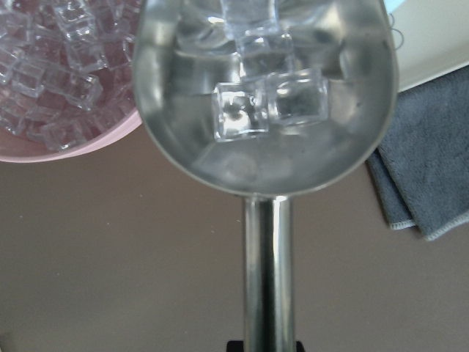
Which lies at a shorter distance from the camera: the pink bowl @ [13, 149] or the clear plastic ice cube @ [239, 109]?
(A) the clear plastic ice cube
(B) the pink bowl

(A)

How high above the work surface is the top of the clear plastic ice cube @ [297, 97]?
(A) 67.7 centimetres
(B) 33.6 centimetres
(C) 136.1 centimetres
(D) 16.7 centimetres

(D)

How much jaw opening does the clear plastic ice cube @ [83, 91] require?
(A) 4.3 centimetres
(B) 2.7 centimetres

(B)

